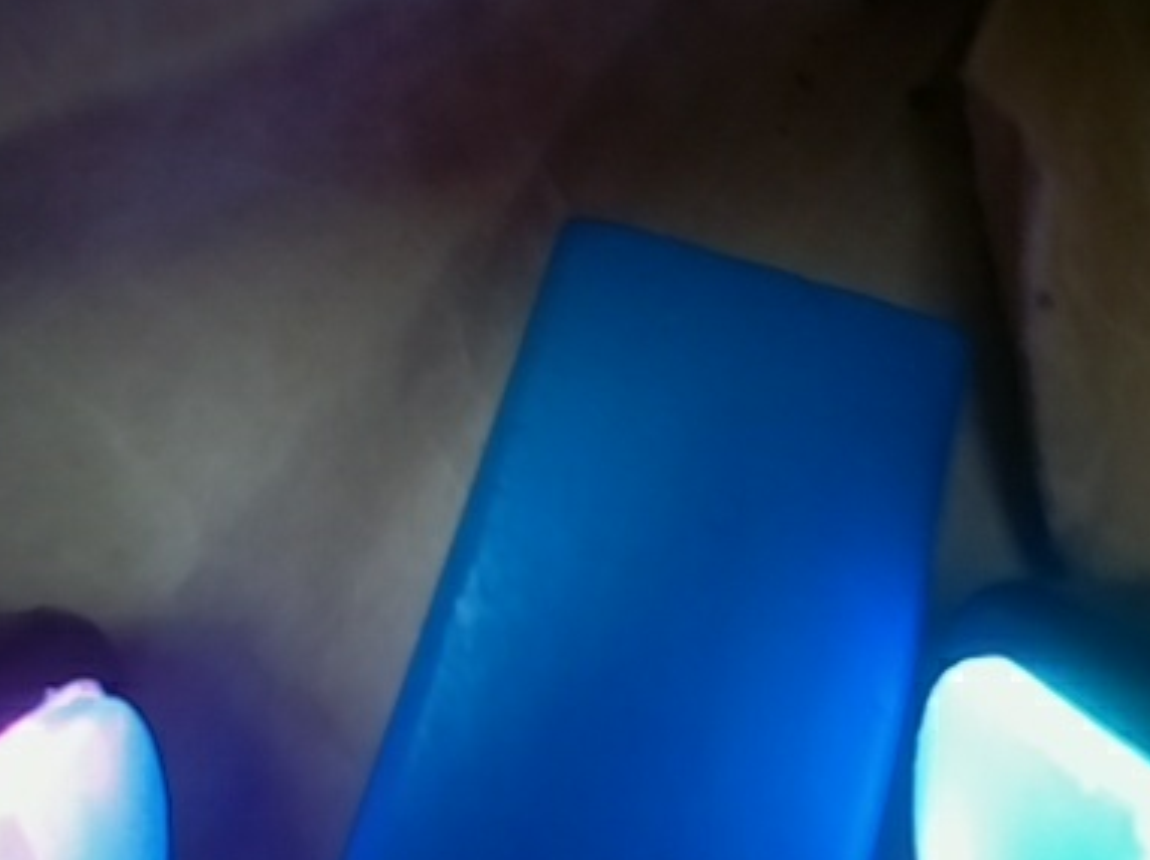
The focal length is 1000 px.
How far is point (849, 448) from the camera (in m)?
0.06
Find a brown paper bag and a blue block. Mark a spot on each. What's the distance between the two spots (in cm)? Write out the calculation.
Brown paper bag: pixel (194, 354), depth ≈ 7.3 cm
Blue block: pixel (644, 653), depth ≈ 6.0 cm
Gap in the image plane ≈ 3.6 cm
Depth gap = 7.3 − 6.0 = 1.3 cm
Distance = √(gap in the image plane² + depth gap²) = √(3.6² + 1.3²) = 3.8 cm
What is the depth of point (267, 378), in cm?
7.4
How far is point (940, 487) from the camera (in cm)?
6.3
